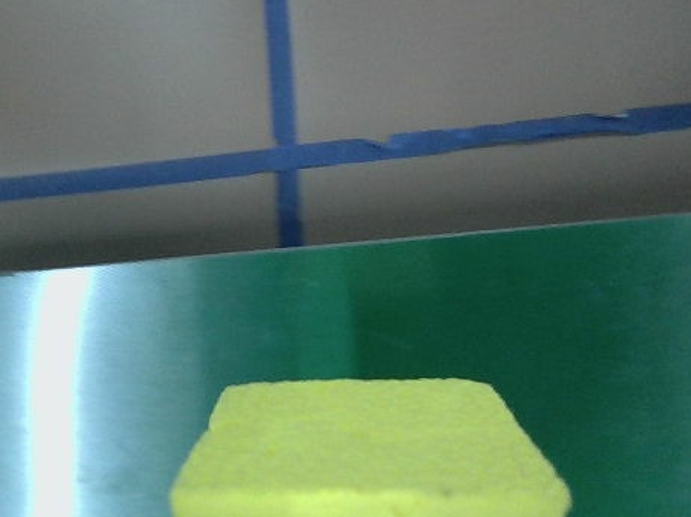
What's the extra depth of the point at (196, 186) beyond the point at (87, 417) in cm? Reply in plain English. Roughly 6.5 cm farther from the camera.
More than 64 cm between the camera and the point at (259, 194)? No
If I'm looking through this camera, how far away is the point at (175, 462) in cm? Reply in plain English. The camera is 21.2 cm from the point at (175, 462).
